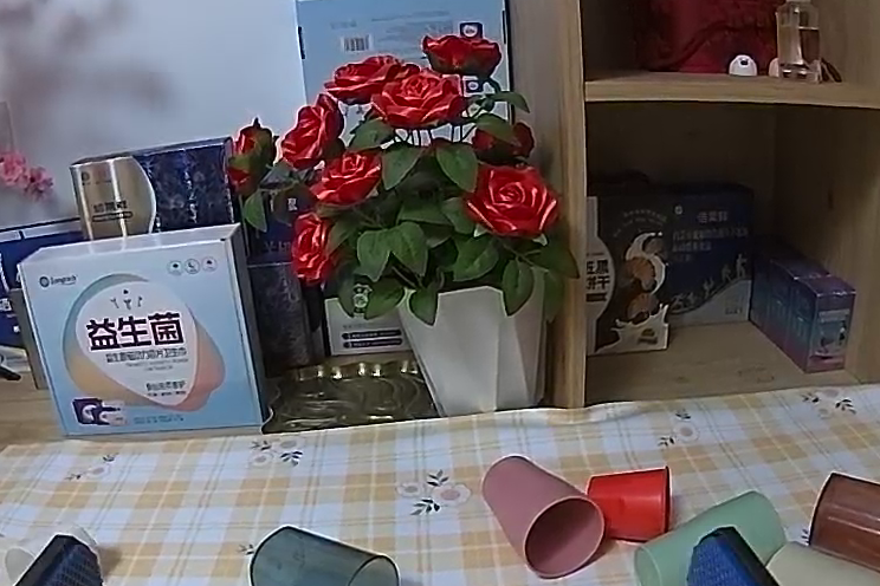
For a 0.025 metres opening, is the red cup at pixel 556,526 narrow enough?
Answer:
Nope
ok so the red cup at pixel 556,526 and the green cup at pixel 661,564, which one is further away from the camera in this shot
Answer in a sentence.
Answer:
Comparing the green cup at pixel 661,564 and the red cup at pixel 556,526, the more distant object is the red cup.
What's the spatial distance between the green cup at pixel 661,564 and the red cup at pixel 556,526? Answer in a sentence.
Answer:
The estimated distance from the red cup at pixel 556,526 to the green cup at pixel 661,564 is 11.6 centimetres.
